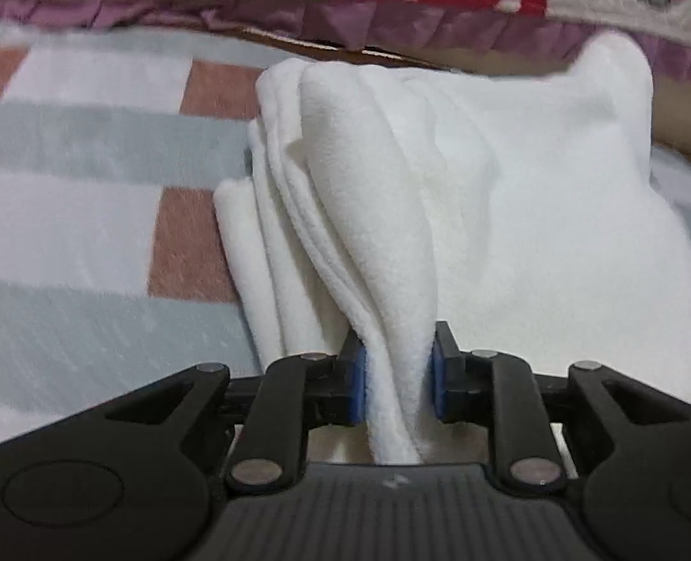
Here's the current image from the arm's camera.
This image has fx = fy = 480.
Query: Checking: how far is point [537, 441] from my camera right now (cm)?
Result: 7.0 centimeters.
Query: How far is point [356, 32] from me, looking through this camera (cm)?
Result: 37.2 centimeters.
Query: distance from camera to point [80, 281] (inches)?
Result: 8.2 inches.
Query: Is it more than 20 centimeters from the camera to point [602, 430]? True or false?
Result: False.
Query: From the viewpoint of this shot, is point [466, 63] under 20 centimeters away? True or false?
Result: False.
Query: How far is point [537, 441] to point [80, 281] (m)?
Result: 0.215 meters.
